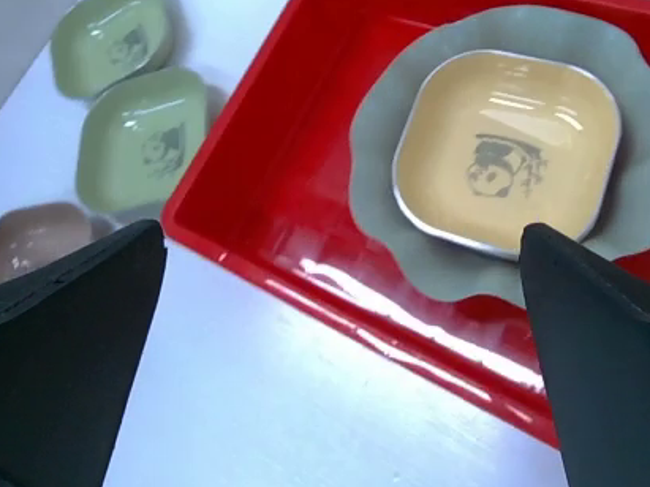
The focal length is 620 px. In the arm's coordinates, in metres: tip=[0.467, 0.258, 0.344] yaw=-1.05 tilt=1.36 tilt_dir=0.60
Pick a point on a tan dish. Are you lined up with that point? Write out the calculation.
Tan dish: pixel (510, 139)
Going straight down, the gripper lands at: (514, 388)
Offset right in the image ≈ 0.019 m
Offset up in the image ≈ 0.168 m
Image right, in the arm's axes = (cos(yaw), sin(yaw)) = (cos(-1.05), sin(-1.05)) = (0.498, -0.867)
Image up, in the arm's axes = (-sin(yaw), cos(yaw)) = (0.867, 0.498)
Move = offset right * image right + offset up * image up = 0.019 * (0.498, -0.867) + 0.168 * (0.867, 0.498) = (0.155, 0.067) m
New position = tip + move = (0.467, 0.258) + (0.155, 0.067) = (0.622, 0.325) m
Length of the move = sqrt(0.155^2 + 0.067^2) = 0.169 m
Lined up (within 0.02 m)? 0.169 >= 0.02, so no
